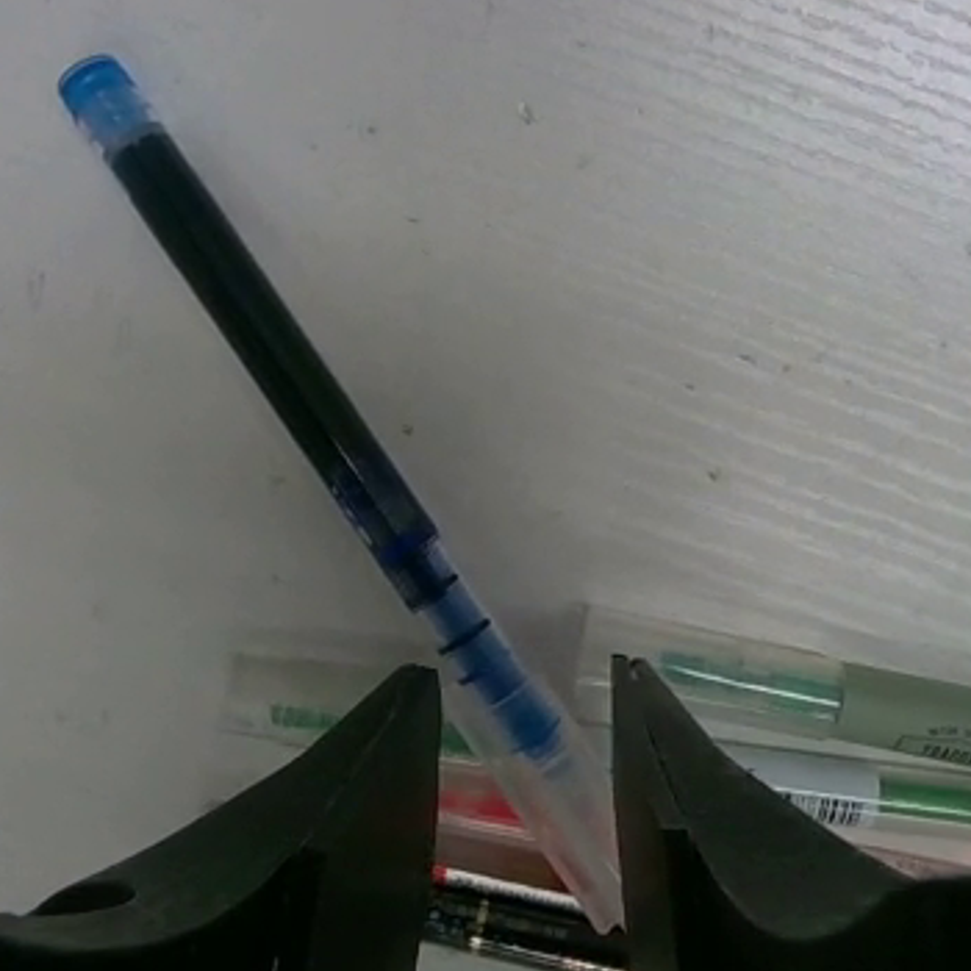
Q: Compute the distance from the fingertips to the blue pen at pixel (511,717). [millimetres]
A: 16 mm in a straight line.
